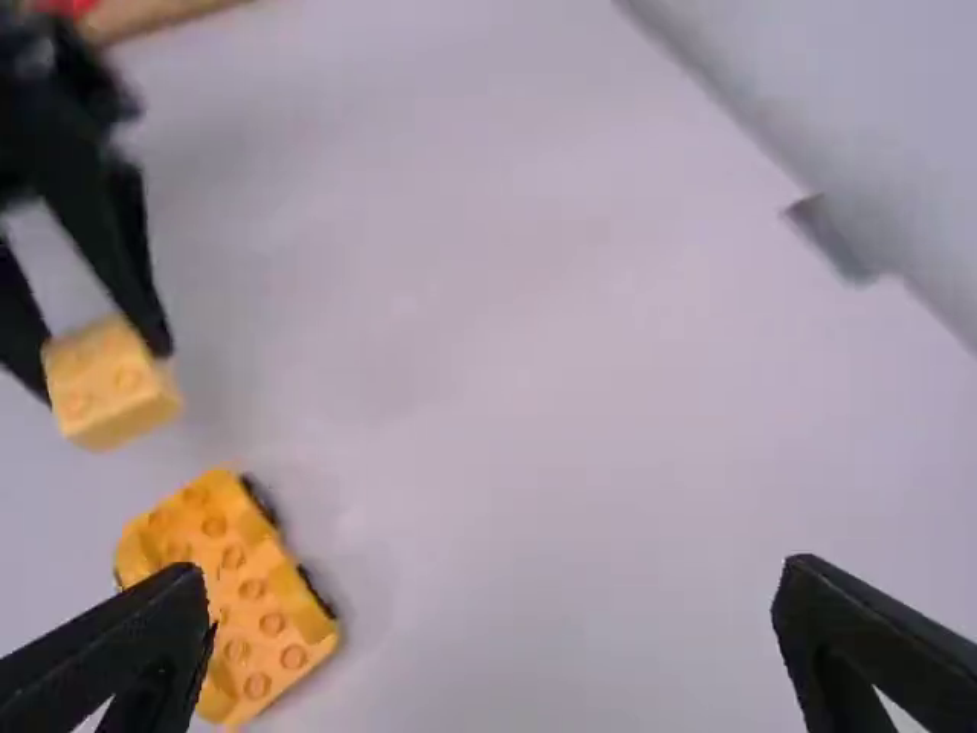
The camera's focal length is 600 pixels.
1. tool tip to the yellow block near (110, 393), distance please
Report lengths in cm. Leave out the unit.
17.3
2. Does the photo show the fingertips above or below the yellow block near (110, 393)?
below
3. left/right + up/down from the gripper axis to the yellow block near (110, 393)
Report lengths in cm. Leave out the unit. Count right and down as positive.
[-13.2, 2.3]
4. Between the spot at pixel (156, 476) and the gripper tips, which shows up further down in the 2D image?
the gripper tips
